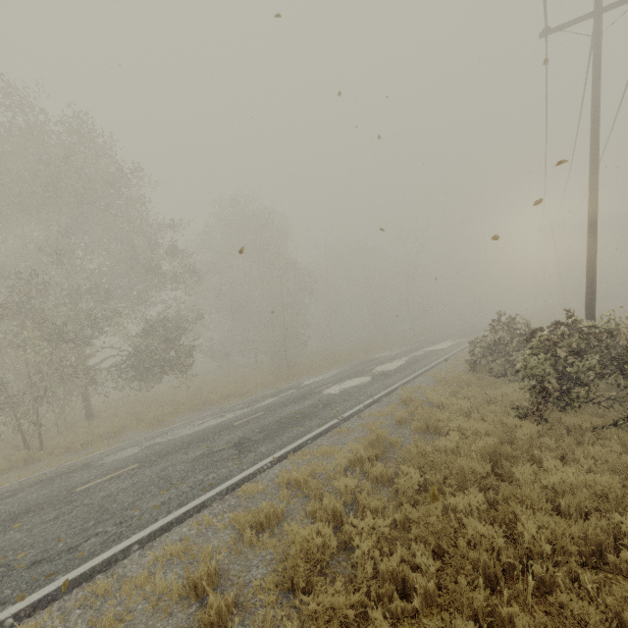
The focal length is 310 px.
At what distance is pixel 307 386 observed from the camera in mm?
17609

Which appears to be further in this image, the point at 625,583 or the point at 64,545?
the point at 64,545

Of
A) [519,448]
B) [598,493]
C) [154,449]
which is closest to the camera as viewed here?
[598,493]

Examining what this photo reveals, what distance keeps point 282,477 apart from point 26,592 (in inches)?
171

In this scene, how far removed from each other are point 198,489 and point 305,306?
2710 centimetres

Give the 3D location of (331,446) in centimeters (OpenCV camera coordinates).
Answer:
(49, 377, 891)

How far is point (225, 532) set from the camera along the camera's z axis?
5.85 m

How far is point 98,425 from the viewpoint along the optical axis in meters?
15.5

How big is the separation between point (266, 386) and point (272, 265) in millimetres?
15171

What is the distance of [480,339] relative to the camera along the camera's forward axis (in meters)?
14.4

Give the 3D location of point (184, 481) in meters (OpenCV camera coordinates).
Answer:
(-3.20, 4.15, 7.79)

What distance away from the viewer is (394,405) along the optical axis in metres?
12.1

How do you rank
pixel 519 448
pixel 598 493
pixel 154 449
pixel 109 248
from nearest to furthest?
pixel 598 493, pixel 519 448, pixel 154 449, pixel 109 248

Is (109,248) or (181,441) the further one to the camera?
(109,248)

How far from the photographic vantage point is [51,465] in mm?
11062

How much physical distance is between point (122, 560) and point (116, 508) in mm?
1801

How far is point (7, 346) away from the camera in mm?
13195

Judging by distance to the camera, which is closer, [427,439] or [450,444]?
[450,444]

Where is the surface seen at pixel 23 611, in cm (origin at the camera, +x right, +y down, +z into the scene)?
(-418, 428, 452)

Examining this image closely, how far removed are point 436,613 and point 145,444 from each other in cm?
1062

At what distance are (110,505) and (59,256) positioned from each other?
11.6 metres

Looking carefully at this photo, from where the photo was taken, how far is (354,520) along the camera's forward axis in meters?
4.89
